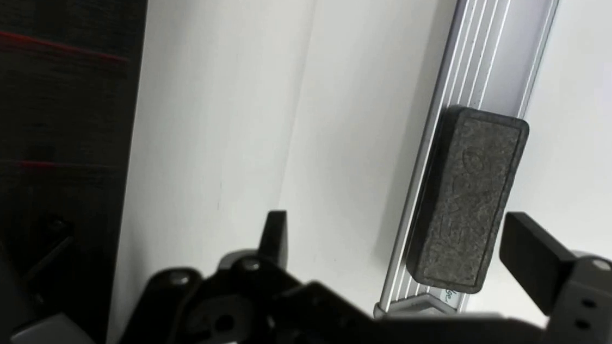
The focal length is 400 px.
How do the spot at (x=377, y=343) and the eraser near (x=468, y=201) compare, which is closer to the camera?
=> The spot at (x=377, y=343)
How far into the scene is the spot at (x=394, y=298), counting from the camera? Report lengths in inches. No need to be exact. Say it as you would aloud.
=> Eleven inches
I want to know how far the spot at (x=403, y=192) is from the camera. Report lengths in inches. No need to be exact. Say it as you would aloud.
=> Fourteen inches
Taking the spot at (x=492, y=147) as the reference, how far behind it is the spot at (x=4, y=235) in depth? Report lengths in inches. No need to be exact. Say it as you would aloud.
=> Twenty-nine inches
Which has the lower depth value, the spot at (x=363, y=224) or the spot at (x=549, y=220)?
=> The spot at (x=549, y=220)
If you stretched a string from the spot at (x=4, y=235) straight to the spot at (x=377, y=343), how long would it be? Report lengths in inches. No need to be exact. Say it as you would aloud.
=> Forty-seven inches
